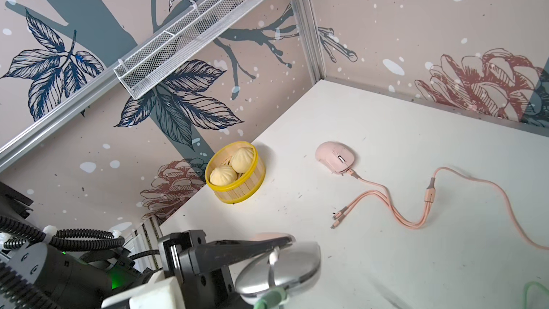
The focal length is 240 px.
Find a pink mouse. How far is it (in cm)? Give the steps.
Pixel: (333, 155)
Endpoints: (320, 144), (349, 167)
Span in the image = √((349 − 320)² + (167 − 144)²) = 37 px
Actual span ≈ 8.9 cm
Distance from the camera = focal length × actual span ÷ span in the image = 240 × 8.9 ÷ 37 = 57.7 cm
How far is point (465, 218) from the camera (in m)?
0.418
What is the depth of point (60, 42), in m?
0.509
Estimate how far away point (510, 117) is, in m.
0.502
